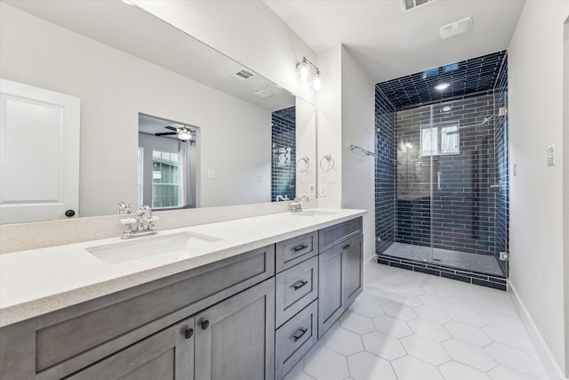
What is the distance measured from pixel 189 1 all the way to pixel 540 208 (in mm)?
2550

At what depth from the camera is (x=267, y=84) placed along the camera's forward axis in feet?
6.66

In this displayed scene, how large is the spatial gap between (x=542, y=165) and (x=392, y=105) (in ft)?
9.66

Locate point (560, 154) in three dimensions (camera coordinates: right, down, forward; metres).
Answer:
(1.44, -0.19, 1.28)

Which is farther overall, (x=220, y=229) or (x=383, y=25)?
(x=383, y=25)

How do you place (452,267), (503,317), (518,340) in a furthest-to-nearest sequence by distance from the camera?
(452,267), (503,317), (518,340)

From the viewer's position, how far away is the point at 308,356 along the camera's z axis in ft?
5.08

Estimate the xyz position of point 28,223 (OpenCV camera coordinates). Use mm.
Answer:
(-959, 127, 917)

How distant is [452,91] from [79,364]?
464cm

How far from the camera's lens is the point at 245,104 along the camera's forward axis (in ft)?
6.07

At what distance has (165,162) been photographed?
1.34 meters

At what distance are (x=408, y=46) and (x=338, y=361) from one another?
2930 millimetres

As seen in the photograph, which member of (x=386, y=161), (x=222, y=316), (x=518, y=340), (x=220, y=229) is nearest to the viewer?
(x=222, y=316)

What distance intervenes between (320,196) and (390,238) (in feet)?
6.78

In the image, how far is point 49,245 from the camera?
37.4 inches

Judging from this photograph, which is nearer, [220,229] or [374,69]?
[220,229]

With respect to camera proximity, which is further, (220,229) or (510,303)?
(510,303)

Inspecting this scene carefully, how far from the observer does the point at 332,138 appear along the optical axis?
102 inches

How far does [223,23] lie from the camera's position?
167cm

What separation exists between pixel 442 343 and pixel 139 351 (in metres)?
1.89

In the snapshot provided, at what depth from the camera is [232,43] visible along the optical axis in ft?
5.70

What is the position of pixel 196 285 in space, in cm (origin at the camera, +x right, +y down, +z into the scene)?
(-31, 33, 85)

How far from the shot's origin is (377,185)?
3525 mm
